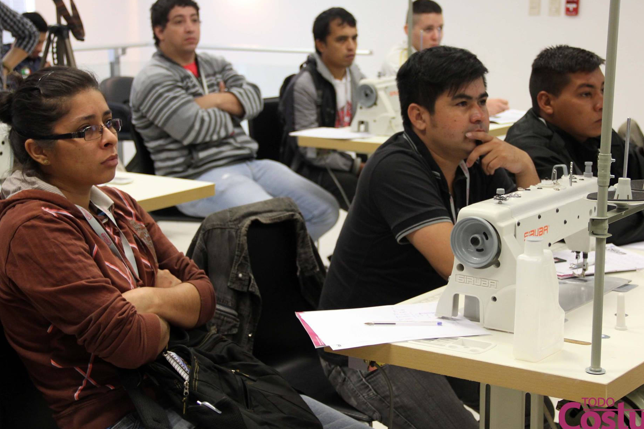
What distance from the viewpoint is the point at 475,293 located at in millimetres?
1361

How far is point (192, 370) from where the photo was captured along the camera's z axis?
145cm

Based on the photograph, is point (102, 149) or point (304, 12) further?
point (304, 12)

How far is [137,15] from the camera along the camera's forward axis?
9.03 m

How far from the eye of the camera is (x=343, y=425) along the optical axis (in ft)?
5.12

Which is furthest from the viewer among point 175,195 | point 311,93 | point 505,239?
point 311,93

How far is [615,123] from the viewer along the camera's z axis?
560 cm

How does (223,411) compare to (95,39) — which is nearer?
(223,411)

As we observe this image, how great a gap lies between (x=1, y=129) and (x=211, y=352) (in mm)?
1225

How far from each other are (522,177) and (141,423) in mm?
1181

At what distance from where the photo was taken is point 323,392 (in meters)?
1.88

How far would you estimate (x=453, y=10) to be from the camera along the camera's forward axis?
6.28 m

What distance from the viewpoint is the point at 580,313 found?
144 cm

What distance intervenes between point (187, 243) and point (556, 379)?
3.55m

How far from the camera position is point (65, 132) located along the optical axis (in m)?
1.54

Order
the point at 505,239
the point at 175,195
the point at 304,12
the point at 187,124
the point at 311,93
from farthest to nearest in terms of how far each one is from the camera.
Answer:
1. the point at 304,12
2. the point at 311,93
3. the point at 187,124
4. the point at 175,195
5. the point at 505,239

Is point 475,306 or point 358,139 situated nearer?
point 475,306

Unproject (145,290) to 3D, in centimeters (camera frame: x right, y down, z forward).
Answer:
(-35, 15, 153)

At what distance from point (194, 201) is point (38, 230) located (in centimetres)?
180

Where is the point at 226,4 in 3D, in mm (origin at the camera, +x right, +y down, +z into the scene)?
(-1000, -2200, 8063)

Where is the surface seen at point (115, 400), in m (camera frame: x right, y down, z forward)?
(-0.38, 0.34, 1.42)

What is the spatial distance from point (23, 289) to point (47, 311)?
0.05 meters

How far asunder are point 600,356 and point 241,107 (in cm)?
260
